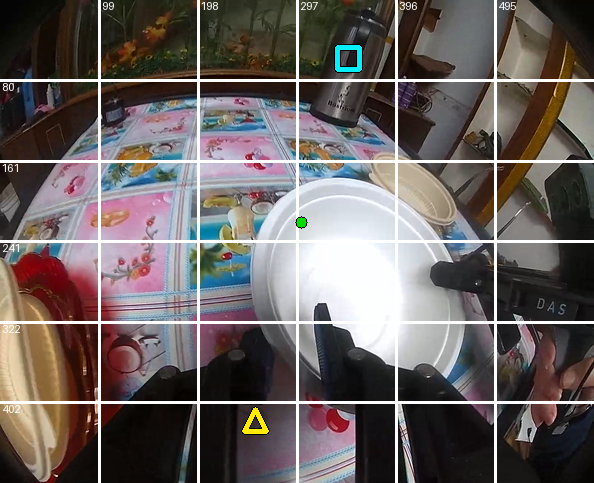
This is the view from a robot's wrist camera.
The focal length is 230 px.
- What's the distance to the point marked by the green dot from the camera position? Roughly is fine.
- 15 cm
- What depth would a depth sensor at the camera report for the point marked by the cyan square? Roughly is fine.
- 33 cm
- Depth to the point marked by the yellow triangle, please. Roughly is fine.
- 12 cm
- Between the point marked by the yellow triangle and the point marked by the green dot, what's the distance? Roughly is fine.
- 14 cm
